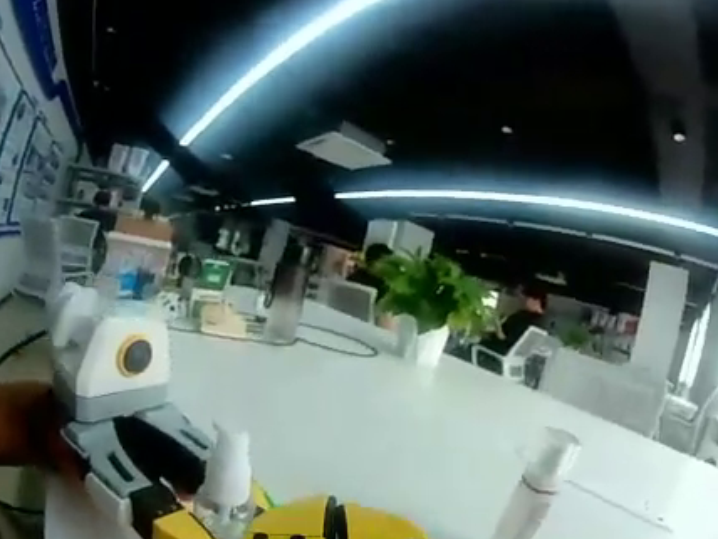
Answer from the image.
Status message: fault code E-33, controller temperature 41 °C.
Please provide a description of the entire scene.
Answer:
The photograph shows an open-plan office with a dark ceiling, bright linear lights and a large white table in the foreground. A leafy green plant in a white pot and various other items stand on the table, while a white and grey device with a round dark button-like feature is at the left. Several people and white chairs are visible in the background.
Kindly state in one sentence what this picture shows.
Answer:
The picture shows a tilted, wide-angle view across a white table in a busy office, with robotic-looking equipment at the lower left.
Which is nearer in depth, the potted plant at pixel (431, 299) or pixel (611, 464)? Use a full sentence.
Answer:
Of pixel (611, 464) and the potted plant at pixel (431, 299), the one nearer the lens is pixel (611, 464).
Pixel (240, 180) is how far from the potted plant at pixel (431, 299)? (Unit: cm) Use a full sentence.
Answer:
Going straight from the potted plant at pixel (431, 299) to pixel (240, 180) covers 542.2 cm.
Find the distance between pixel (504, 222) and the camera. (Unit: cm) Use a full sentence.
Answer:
From where the picture was taken, pixel (504, 222) is about 525.7 cm away.
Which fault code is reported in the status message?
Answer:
The reported fault code is E-33.
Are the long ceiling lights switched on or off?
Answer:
The long ceiling lights are switched on.
